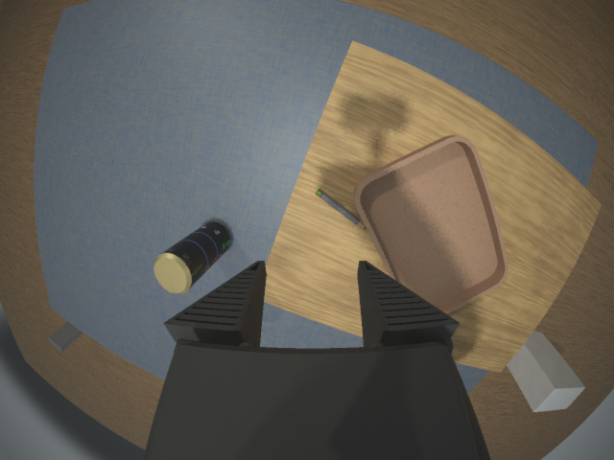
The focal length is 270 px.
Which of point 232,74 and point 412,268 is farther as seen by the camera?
point 412,268

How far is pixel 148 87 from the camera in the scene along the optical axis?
344 millimetres

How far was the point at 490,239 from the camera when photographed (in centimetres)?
35.5

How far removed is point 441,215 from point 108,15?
680 millimetres

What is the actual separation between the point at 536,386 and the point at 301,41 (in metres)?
1.76

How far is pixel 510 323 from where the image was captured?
1.309 ft

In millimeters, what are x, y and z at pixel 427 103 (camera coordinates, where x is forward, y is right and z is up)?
(314, 160, 168)

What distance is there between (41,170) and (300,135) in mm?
616

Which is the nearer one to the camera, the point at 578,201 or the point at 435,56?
the point at 435,56

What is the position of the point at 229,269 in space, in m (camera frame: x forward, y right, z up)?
(0.423, -0.123, -0.064)

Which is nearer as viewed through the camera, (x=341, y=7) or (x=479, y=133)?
(x=341, y=7)

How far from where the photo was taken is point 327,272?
15.89 inches

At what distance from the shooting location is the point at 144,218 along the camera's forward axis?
0.41 metres

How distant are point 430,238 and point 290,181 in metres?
0.21

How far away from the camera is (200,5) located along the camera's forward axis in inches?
11.67

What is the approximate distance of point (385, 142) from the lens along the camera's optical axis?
1.108 ft

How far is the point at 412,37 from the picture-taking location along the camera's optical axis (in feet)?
0.94
